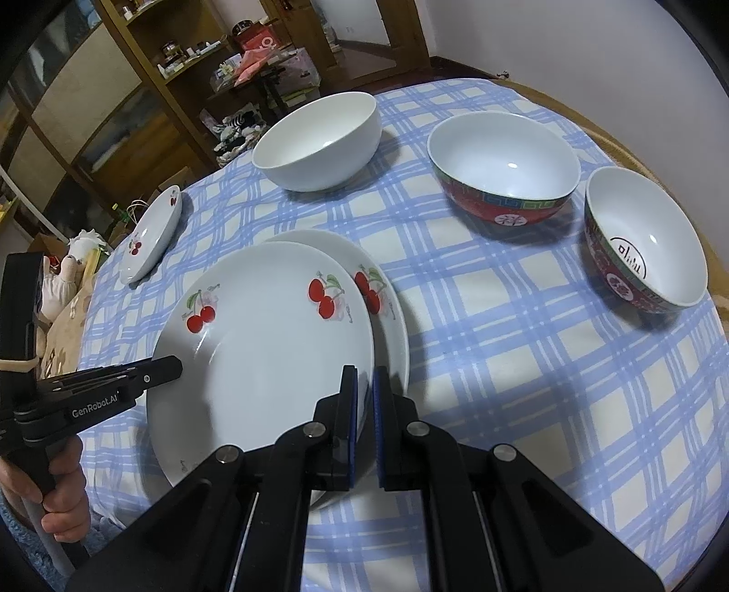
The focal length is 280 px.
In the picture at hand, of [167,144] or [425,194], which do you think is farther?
[167,144]

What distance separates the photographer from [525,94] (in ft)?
0.964

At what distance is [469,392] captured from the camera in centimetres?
14.0

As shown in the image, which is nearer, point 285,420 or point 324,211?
point 285,420

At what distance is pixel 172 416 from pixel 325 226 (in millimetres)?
196

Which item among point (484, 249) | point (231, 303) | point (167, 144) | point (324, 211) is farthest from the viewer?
point (167, 144)

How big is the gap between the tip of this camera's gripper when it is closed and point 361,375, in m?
0.008

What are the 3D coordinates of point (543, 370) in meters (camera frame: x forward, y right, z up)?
(0.130, 0.100, -0.038)

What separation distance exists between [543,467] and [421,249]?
159 millimetres

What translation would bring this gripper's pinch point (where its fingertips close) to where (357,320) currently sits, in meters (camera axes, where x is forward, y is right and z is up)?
(0.016, -0.004, 0.027)

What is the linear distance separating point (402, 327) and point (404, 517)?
0.356ft

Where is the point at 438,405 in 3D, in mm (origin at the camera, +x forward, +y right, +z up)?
(143, 41, -56)

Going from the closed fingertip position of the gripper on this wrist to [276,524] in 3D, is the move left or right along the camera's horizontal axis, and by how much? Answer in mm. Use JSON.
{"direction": "left", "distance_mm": 19}

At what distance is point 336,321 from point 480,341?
0.084 meters

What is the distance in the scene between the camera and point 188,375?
18.5 cm

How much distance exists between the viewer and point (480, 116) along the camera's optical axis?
0.179 metres

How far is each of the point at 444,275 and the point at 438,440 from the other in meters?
0.124

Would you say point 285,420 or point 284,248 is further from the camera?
point 284,248

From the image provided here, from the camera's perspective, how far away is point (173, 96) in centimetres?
77.1

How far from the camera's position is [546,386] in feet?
0.409

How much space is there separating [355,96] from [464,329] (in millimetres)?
256

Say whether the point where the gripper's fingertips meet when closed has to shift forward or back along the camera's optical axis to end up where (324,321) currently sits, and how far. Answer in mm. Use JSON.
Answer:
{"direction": "forward", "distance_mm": 40}

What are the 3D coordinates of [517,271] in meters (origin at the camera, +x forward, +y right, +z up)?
(0.164, 0.101, 0.020)

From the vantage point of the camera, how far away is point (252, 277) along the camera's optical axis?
196mm

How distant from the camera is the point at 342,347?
0.155 m

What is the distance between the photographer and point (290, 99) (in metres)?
1.157

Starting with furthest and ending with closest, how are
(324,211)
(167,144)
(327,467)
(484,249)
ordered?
(167,144)
(324,211)
(484,249)
(327,467)
